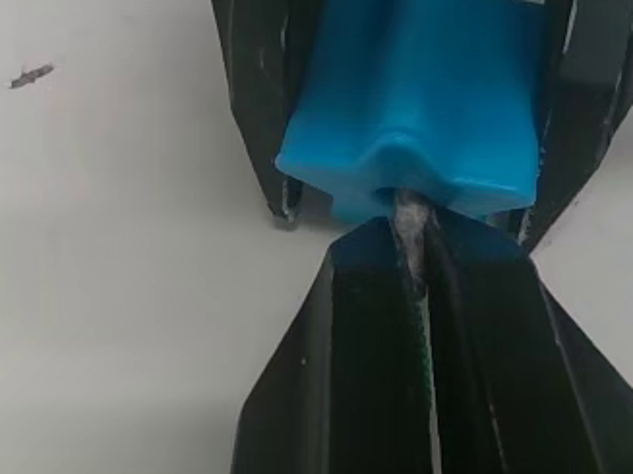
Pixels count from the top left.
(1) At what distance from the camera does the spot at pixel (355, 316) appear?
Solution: around 7.1 centimetres
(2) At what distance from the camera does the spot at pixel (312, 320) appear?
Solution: around 7.5 centimetres
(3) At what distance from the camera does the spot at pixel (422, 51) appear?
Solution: around 9.3 centimetres
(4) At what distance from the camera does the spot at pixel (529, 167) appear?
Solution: around 9.1 centimetres
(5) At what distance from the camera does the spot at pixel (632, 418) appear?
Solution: around 6.5 centimetres
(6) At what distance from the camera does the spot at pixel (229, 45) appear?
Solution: around 9.4 centimetres
